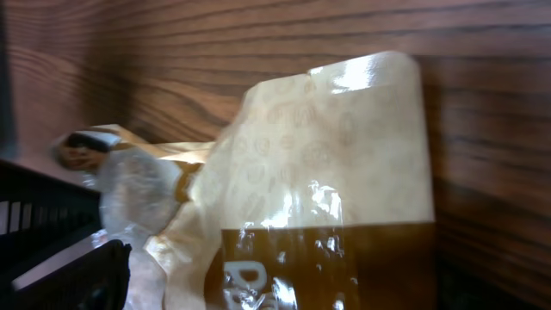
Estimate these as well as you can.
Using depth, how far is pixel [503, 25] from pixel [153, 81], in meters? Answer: That's roughly 0.167 m.
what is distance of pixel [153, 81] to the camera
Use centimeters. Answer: Roughly 17.2 cm.
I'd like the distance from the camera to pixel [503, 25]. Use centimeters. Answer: 7.5 cm.
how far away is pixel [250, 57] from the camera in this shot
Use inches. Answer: 5.0 in or so.
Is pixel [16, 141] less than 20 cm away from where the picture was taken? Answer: no
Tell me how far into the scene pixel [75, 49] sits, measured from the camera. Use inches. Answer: 9.0 in.
